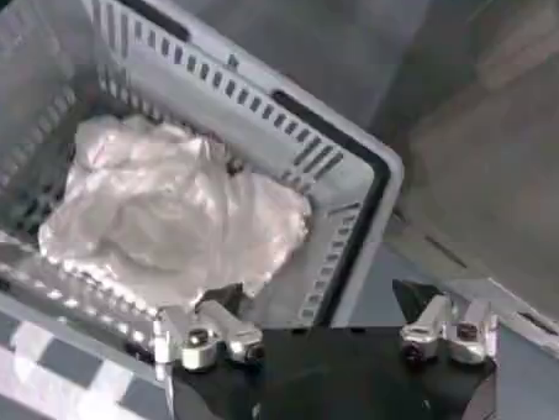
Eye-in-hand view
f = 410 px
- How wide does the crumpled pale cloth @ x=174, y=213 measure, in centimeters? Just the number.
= 27.1
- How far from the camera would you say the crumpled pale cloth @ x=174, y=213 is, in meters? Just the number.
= 0.471
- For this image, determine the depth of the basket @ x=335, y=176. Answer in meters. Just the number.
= 0.462
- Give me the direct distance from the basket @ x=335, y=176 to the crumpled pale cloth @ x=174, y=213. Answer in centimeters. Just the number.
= 19.0
